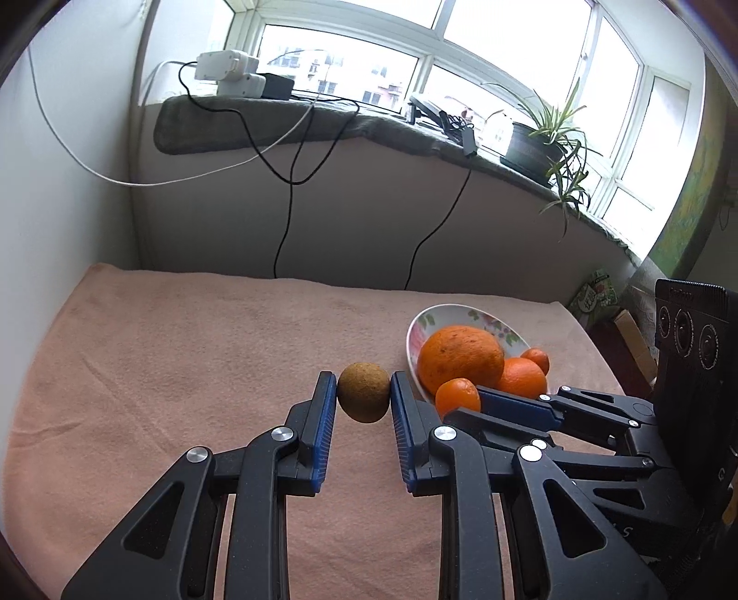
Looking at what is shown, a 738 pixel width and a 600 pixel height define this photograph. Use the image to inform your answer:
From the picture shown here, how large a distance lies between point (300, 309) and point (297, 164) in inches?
8.34

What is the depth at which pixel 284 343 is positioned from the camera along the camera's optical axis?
0.254 m

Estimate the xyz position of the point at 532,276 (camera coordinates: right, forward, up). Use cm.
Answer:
(43.9, 63.9, 8.0)

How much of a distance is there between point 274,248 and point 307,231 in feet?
0.202

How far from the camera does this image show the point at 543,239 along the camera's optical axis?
0.563 m

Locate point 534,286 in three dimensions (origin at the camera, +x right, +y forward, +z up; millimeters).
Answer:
(463, 670, 56)

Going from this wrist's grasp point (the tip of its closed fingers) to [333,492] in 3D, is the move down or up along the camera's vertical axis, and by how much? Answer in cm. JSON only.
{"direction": "down", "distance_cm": 9.6}

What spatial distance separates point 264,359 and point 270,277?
0.846 feet

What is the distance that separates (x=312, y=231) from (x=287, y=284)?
144 millimetres

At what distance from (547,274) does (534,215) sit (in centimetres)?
22.1

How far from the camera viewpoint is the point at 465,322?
31.8cm

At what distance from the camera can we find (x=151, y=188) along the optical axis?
316 millimetres

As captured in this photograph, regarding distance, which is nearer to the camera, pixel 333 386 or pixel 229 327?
pixel 333 386

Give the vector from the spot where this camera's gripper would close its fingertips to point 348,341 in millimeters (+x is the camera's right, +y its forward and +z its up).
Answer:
(-15, 149, 0)

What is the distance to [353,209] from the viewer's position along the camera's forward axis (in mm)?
418

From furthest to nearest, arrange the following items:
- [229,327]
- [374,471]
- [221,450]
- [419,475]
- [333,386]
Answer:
[229,327] → [374,471] → [221,450] → [333,386] → [419,475]

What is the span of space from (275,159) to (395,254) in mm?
259

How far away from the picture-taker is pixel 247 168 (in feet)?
1.113

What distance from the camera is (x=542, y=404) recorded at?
12.6 cm

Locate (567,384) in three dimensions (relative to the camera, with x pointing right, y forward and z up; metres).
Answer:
(0.290, 0.318, -0.111)

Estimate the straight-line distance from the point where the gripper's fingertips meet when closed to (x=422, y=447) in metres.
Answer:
0.060

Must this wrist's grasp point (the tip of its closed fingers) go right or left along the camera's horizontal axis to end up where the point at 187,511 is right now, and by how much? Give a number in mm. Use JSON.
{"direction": "left", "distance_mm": 41}

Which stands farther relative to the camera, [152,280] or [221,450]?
[152,280]

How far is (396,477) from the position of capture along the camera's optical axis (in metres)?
0.187

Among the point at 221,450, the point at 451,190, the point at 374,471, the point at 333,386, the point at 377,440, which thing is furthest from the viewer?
the point at 451,190

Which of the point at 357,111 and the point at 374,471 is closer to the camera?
the point at 374,471

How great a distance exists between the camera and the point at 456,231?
490 mm
